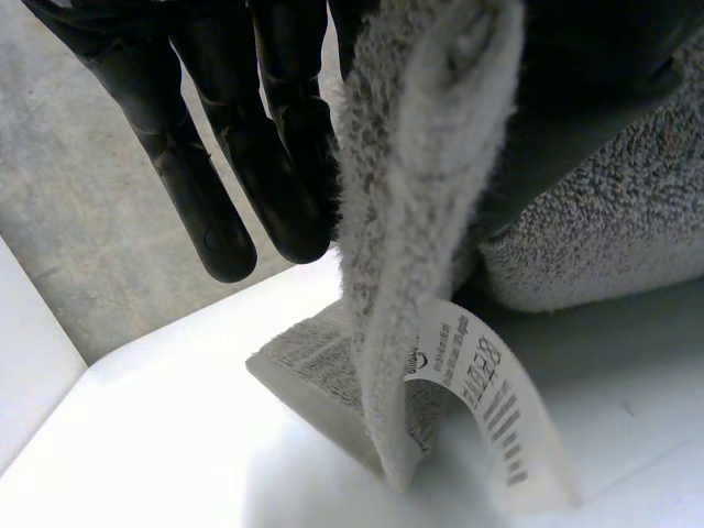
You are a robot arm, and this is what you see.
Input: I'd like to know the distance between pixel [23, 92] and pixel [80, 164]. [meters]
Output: About 0.102 meters.
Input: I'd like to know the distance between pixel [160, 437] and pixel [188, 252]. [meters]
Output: About 0.345 meters.
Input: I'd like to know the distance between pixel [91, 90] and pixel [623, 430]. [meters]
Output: About 0.654 meters.
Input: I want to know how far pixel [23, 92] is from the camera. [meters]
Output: About 0.534 meters.
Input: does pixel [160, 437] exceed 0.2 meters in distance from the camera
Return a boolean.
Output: True
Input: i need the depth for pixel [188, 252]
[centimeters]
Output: About 62.0 centimeters.
